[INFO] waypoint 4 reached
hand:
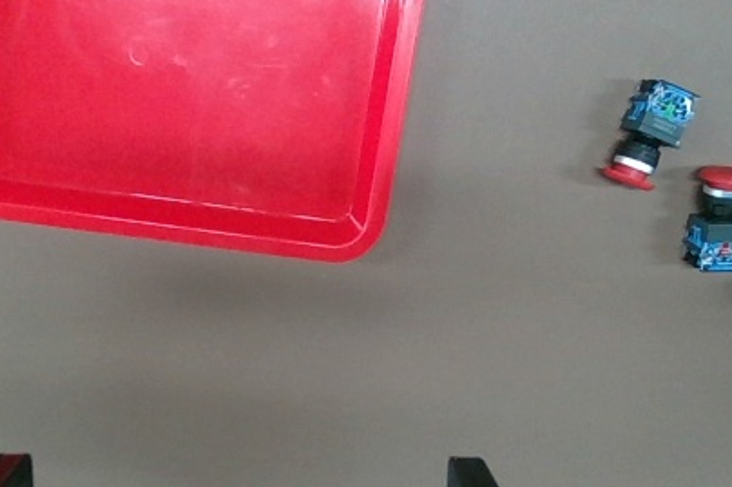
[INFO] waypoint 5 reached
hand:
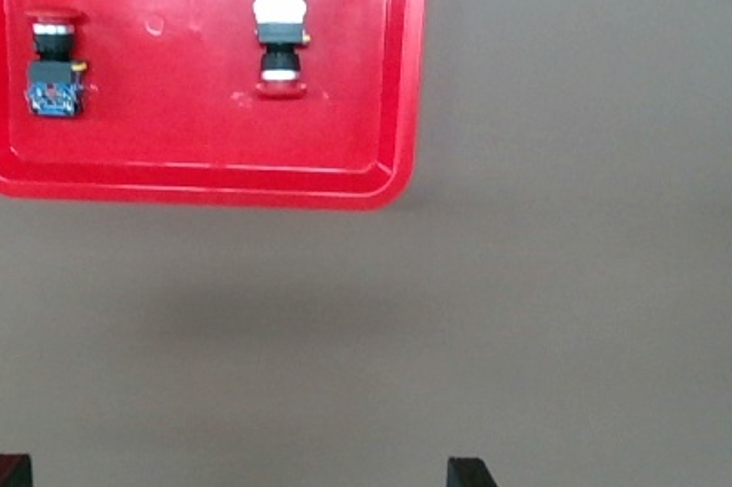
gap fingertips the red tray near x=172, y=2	425 millimeters
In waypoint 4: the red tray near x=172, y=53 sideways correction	left 74 millimeters
